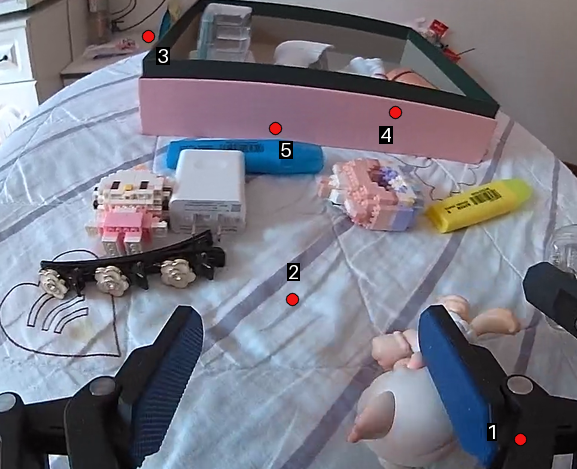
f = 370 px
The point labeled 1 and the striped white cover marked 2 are 125 millimetres apart.
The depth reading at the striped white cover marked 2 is 170 millimetres.
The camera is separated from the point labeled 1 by 54 millimetres.
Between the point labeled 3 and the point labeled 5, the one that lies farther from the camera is the point labeled 3.
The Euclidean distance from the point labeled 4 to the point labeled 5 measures 91 millimetres.
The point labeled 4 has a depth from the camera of 256 millimetres.
